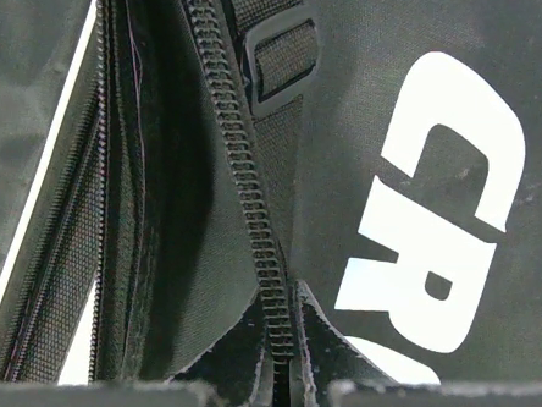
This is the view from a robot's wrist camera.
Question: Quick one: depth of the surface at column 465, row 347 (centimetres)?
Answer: Close to 20.8 cm.

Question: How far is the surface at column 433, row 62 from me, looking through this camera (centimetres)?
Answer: The depth is 20.6 cm.

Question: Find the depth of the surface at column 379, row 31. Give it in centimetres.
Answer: 20.5 cm or so.

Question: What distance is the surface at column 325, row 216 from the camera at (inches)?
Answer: I'd say 8.3 in.

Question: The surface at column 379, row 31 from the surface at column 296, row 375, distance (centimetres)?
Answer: 16.0 cm

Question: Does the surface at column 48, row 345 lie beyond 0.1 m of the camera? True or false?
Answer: True

